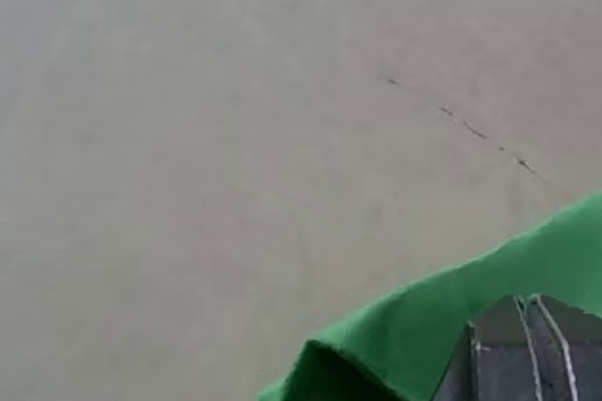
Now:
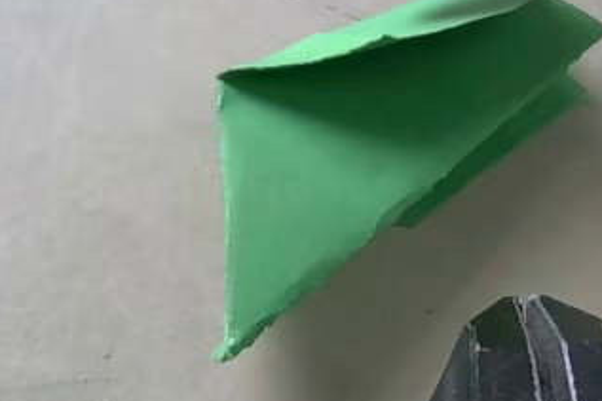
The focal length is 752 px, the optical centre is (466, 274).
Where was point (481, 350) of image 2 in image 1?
on the gripper
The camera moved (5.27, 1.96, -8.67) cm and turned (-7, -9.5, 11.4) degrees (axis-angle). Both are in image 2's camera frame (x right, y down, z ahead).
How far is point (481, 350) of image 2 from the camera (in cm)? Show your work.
Match in image 1: it moves with the camera, so can't triangulate
Estimated depth ≈ 7.5 cm
